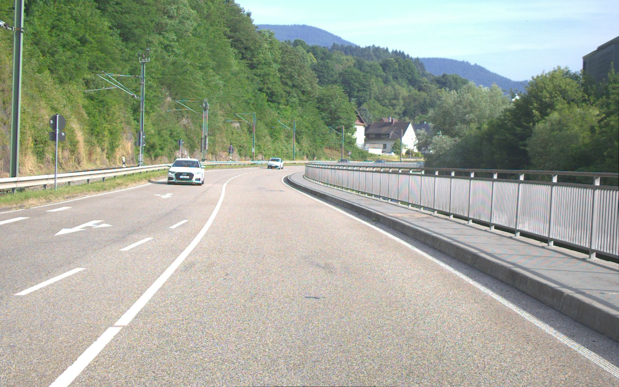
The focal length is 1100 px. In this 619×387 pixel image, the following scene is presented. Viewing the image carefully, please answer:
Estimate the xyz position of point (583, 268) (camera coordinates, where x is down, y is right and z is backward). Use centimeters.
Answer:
(92, 324, -1298)

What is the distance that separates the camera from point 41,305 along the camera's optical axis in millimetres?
10701

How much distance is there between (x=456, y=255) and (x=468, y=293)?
4.36m

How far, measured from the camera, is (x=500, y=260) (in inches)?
575

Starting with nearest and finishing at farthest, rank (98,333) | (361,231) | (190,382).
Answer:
1. (190,382)
2. (98,333)
3. (361,231)

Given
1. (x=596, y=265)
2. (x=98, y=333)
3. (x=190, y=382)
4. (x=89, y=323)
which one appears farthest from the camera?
(x=596, y=265)

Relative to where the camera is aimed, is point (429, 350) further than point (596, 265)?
No

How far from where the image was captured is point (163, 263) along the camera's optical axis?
14.7 m

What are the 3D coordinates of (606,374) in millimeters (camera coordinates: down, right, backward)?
(1276, 2073, -7664)

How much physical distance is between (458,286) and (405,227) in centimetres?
987

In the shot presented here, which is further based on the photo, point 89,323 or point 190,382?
point 89,323

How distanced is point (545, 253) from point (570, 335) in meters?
5.93

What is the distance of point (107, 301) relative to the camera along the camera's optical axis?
11.0m

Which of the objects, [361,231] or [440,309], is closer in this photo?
[440,309]

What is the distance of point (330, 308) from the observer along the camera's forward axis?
10.8 meters

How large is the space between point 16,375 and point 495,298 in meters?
5.80

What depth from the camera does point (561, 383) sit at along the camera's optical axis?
7383 millimetres

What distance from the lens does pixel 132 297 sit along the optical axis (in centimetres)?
1127

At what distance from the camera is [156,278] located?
511 inches

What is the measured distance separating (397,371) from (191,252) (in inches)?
349

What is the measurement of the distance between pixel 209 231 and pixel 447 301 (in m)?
9.84

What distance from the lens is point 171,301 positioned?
36.4 feet

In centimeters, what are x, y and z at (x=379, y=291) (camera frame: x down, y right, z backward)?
(111, 79, -1213)
